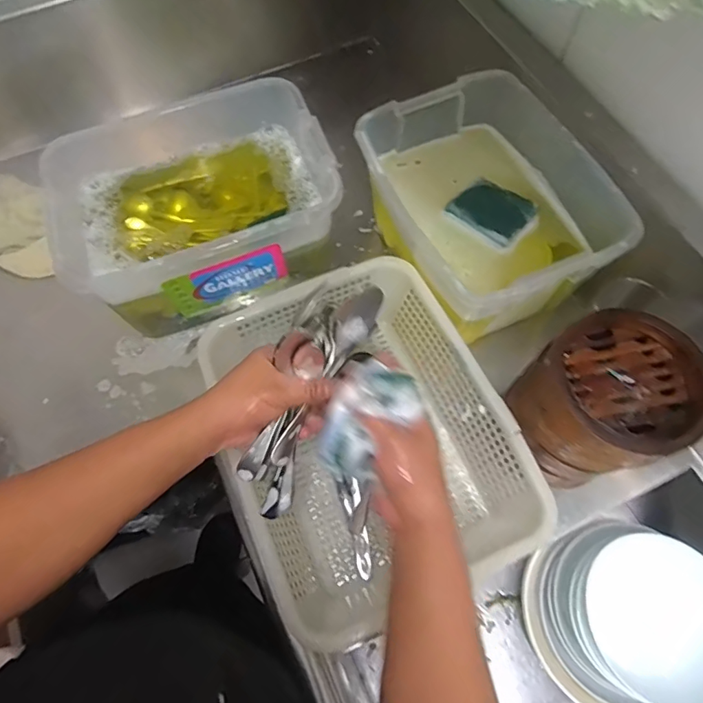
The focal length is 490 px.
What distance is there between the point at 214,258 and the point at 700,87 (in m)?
0.59

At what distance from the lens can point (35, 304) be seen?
0.74 meters

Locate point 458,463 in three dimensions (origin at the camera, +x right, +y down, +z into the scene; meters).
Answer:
(0.137, 0.144, 0.640)

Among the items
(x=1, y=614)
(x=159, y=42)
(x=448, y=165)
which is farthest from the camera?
(x=159, y=42)

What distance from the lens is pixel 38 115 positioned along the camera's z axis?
827mm

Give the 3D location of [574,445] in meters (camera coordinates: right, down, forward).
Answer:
(0.219, 0.092, 0.492)

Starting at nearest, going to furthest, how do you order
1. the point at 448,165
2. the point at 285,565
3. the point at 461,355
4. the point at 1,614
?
the point at 1,614 → the point at 285,565 → the point at 461,355 → the point at 448,165

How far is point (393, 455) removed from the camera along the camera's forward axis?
391 mm

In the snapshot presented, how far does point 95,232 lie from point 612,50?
70.6 centimetres

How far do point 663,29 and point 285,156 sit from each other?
0.48 m

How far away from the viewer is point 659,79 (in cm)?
59.2

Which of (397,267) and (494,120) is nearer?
(397,267)

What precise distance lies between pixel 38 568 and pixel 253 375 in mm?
217

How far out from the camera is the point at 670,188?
1.902ft

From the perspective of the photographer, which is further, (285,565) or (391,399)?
(285,565)

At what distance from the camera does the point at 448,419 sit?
2.148 ft

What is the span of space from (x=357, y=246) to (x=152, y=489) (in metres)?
0.51

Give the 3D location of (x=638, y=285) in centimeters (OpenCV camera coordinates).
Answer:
(33.0, -7.6, 57.3)

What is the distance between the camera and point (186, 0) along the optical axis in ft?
2.53

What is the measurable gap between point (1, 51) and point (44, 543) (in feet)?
2.49

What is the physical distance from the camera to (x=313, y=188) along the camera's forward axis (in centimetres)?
67.8

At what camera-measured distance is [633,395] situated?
18.89 inches

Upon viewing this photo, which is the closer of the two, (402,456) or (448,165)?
(402,456)
